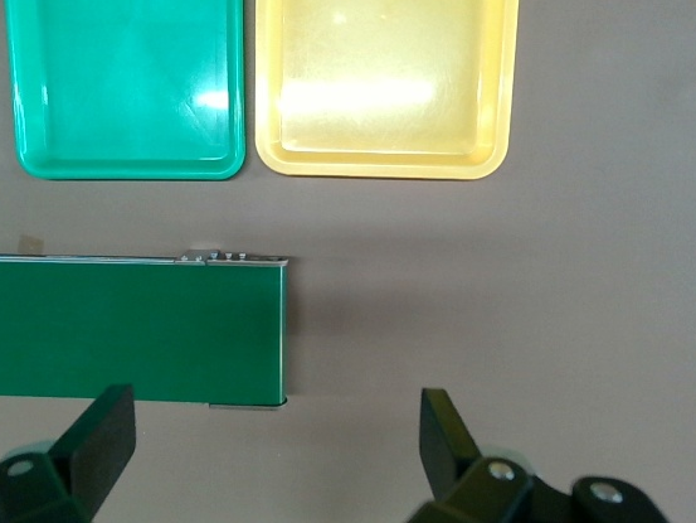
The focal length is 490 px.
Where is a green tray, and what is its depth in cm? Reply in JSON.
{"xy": [125, 6], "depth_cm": 52.6}
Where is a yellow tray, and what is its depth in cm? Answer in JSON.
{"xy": [388, 19], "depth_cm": 51.7}
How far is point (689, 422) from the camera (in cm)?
56.6
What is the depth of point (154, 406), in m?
0.59
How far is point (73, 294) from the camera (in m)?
0.50
